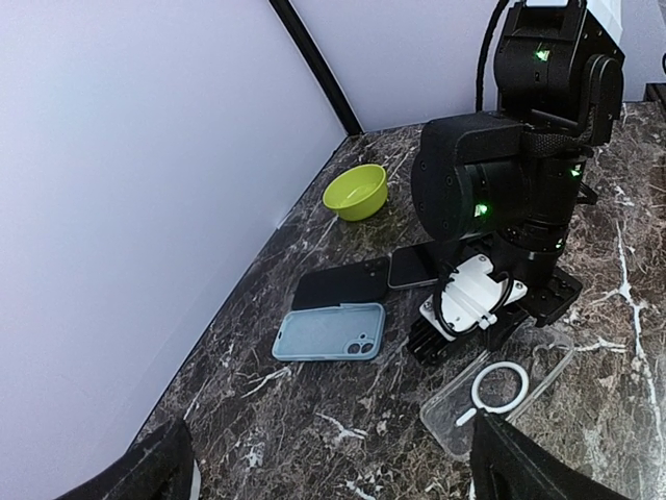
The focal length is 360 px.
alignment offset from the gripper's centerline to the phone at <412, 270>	Right by 10.8cm; down by 11.7cm
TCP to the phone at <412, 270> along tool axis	33.8cm
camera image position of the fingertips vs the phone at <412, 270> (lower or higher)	Lower
